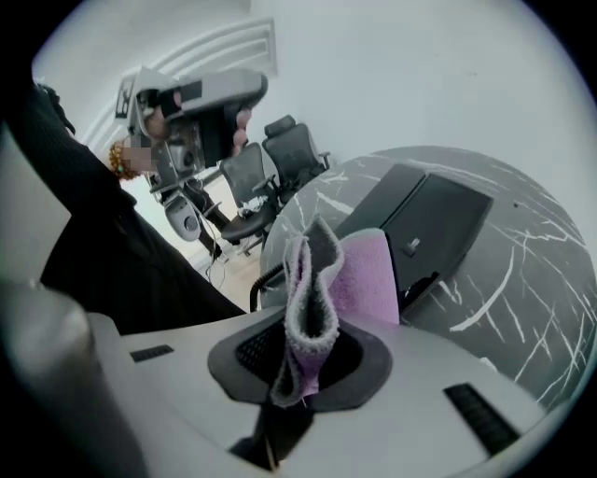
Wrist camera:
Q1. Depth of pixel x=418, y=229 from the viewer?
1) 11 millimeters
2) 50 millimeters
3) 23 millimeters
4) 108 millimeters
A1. 4) 108 millimeters

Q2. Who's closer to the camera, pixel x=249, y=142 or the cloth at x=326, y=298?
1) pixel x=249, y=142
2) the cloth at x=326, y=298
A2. 2) the cloth at x=326, y=298

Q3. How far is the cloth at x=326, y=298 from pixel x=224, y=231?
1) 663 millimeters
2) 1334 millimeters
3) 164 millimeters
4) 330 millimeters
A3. 2) 1334 millimeters

